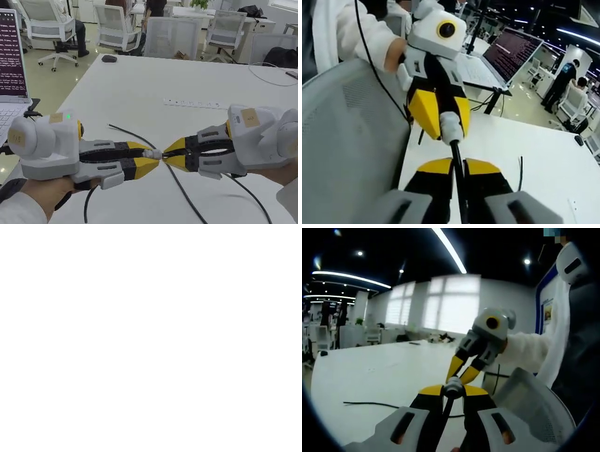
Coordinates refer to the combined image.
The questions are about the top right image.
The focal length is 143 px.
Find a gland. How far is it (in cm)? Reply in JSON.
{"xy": [451, 128], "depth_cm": 12.3}
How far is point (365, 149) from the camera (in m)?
0.212
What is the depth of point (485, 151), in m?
0.444
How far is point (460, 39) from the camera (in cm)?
19.2
